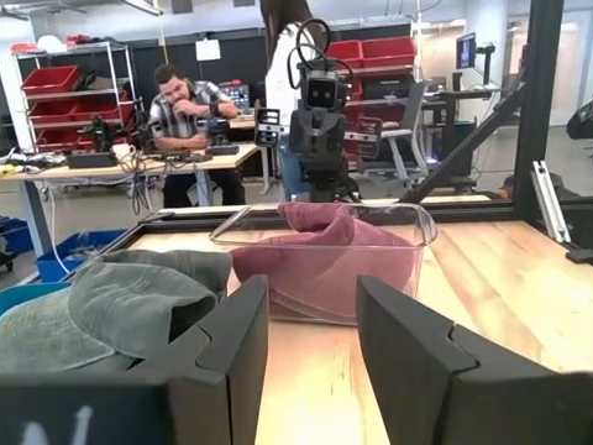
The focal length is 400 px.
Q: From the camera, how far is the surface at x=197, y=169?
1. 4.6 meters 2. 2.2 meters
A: 2. 2.2 meters
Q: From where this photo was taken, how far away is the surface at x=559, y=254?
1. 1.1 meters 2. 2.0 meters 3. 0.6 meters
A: 3. 0.6 meters
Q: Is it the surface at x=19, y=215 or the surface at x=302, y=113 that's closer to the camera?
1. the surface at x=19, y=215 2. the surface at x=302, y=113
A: 2. the surface at x=302, y=113
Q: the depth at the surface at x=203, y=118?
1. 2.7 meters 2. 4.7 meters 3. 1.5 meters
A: 1. 2.7 meters
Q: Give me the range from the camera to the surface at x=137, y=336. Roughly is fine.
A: 0.3 meters
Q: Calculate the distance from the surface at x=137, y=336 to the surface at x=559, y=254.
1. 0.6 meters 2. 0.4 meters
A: 1. 0.6 meters
